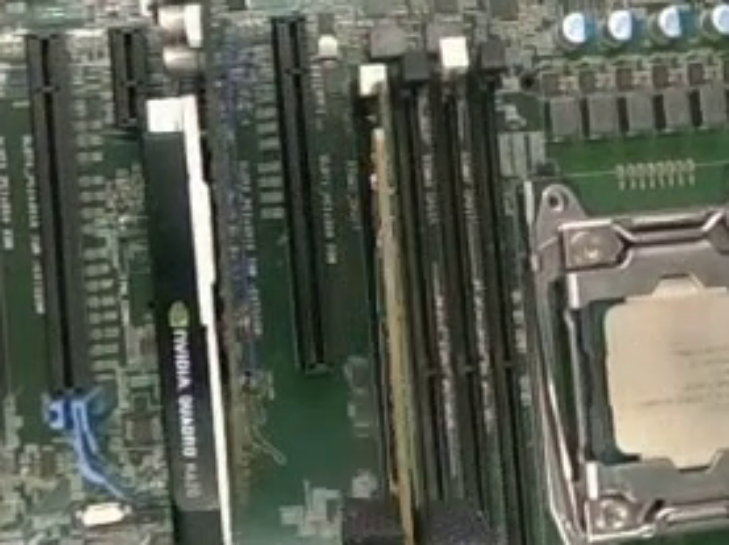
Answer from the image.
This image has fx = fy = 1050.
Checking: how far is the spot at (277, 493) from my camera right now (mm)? 273
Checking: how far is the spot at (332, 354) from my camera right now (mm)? 270
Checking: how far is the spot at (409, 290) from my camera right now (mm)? 271
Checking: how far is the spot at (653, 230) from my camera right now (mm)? 277
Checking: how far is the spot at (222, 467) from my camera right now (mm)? 201
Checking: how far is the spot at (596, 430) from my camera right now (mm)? 279
